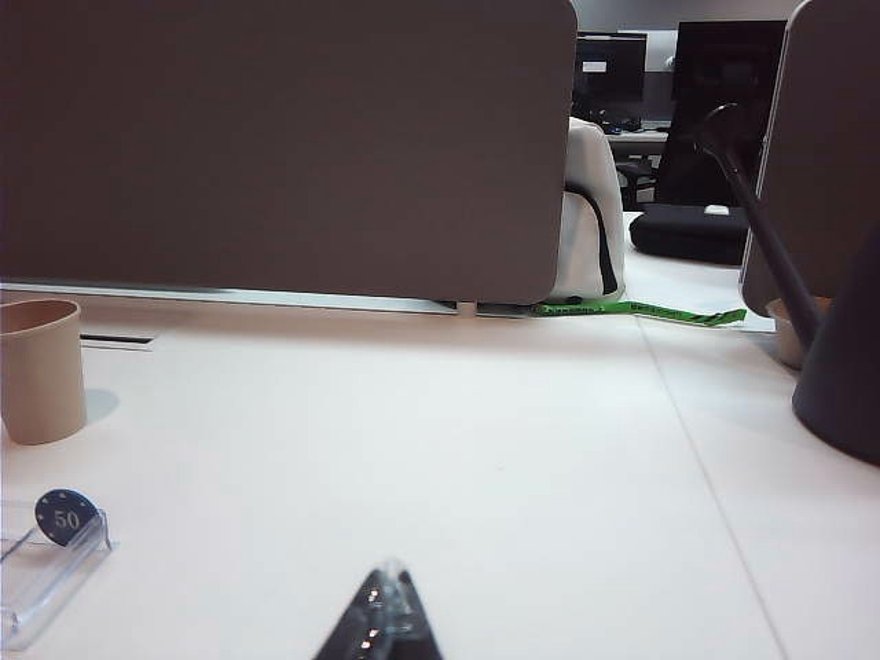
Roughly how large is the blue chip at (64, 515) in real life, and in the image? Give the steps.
True size ≈ 2.7 cm
Opposite edges: (44, 495), (79, 530)
Size in pixels = √((79 - 44)² + (530 - 495)²) = 49 px
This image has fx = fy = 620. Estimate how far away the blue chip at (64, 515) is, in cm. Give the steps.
Depth = focal length × true size / size in pixels = 620 × 2.7 / 49 = 34.2 cm
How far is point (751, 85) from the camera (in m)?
2.513
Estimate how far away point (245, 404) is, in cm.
52.9
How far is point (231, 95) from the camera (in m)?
0.671
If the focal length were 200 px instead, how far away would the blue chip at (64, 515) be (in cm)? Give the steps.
Depth = focal length × true size / size in pixels = 200 × 2.7 / 49 = 11.0 cm
